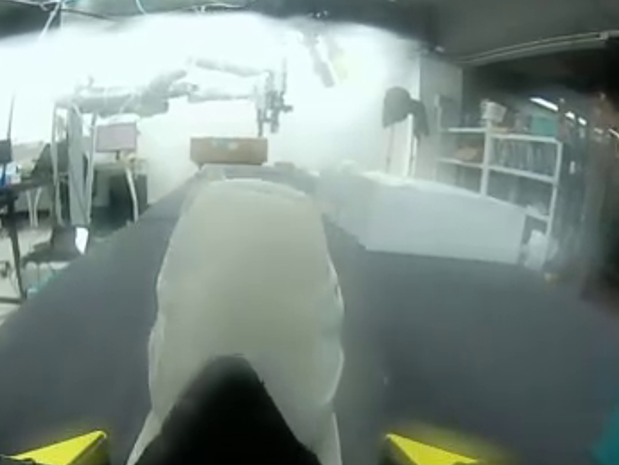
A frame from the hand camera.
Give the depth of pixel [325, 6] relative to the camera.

4353 millimeters

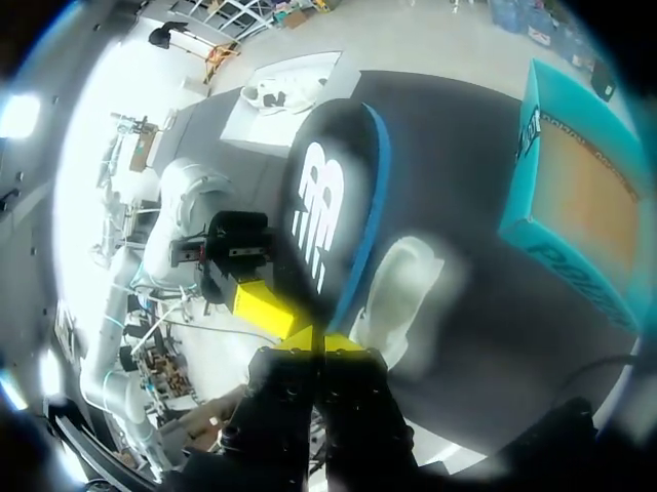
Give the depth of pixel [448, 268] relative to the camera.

321 millimeters

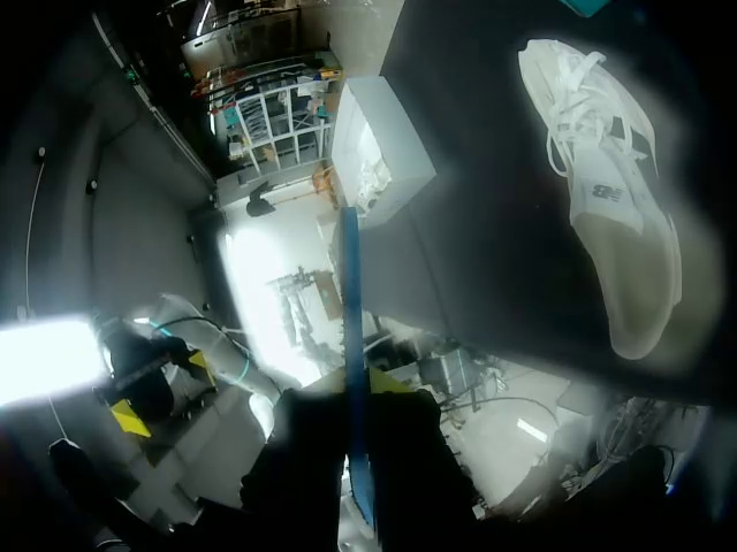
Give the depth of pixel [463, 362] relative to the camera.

1818 millimeters

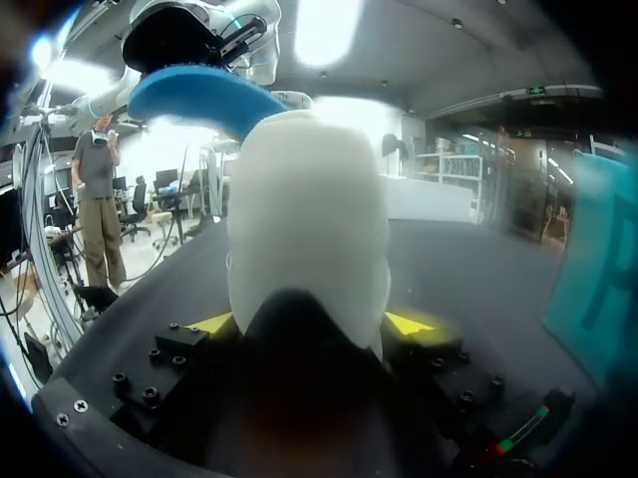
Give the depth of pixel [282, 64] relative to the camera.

3036 millimeters

